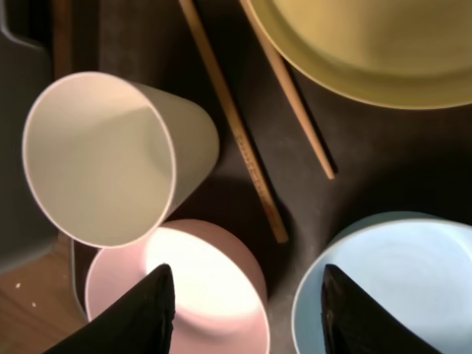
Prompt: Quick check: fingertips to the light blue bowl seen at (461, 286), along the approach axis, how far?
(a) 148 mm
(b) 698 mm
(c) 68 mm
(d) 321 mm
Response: (c) 68 mm

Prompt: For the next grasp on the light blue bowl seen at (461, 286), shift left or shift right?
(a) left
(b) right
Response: (b) right

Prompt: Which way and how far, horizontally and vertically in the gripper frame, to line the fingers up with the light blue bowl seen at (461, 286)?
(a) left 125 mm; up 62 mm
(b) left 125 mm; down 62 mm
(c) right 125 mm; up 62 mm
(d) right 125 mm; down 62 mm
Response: (d) right 125 mm; down 62 mm

